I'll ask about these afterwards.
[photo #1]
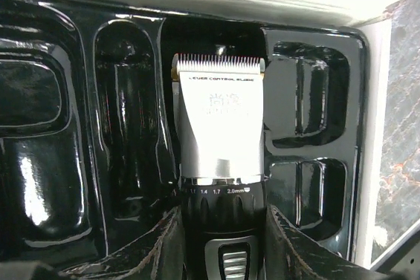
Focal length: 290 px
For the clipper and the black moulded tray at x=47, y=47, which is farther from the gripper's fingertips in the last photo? the black moulded tray
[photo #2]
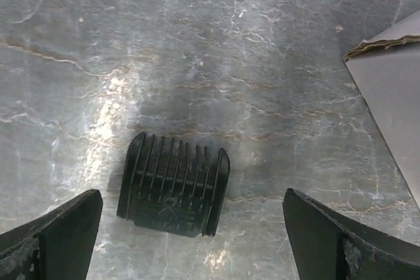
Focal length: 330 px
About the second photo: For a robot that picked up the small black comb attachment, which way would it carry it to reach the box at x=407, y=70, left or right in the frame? right
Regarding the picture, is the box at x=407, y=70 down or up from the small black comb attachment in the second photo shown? up
